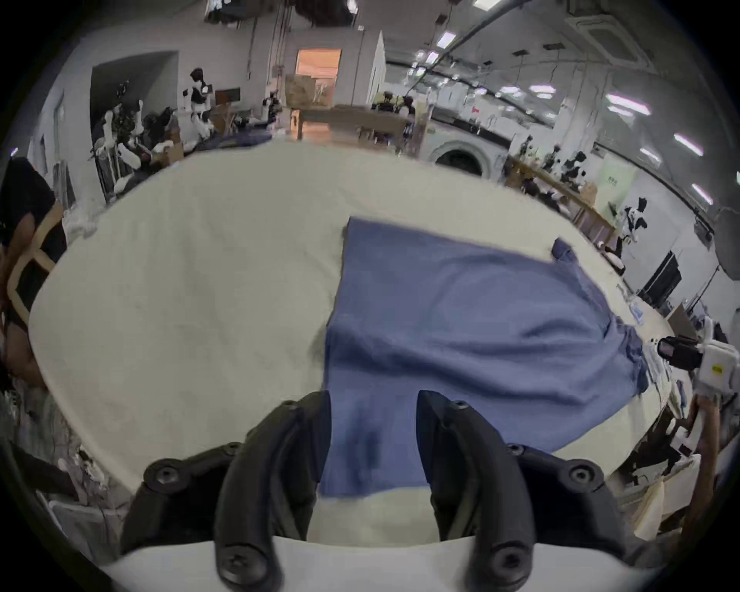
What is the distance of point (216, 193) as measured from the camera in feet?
1.129

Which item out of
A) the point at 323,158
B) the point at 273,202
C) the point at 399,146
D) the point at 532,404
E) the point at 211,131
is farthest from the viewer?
the point at 211,131

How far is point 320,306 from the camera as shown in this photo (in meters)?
0.216

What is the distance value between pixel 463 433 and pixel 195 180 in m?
0.669

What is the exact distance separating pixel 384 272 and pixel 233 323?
0.177m

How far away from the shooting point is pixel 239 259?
0.237 metres

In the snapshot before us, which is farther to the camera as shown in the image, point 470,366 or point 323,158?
point 323,158

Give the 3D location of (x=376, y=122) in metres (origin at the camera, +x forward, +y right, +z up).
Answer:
(1.142, 0.040, 1.135)

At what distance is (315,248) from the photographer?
0.271 meters

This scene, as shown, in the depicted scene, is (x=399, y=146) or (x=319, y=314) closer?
(x=319, y=314)

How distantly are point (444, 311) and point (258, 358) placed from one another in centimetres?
19.6

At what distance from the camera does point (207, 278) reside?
20.9 centimetres

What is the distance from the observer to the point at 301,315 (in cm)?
20.5

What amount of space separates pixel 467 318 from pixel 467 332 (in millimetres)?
21

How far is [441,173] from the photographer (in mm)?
721

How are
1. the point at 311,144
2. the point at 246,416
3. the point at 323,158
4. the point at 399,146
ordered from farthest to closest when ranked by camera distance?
the point at 399,146 > the point at 311,144 > the point at 323,158 > the point at 246,416

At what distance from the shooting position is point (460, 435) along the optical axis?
0.068m

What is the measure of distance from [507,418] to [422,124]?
1529 millimetres

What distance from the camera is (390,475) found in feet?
0.410

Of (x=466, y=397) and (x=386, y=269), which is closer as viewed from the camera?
(x=466, y=397)

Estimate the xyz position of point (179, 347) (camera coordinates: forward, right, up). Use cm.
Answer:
(15.4, -18.1, -4.8)

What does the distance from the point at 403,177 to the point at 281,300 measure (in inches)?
20.71

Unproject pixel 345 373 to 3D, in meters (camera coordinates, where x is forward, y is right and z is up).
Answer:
(0.177, -0.021, -0.065)
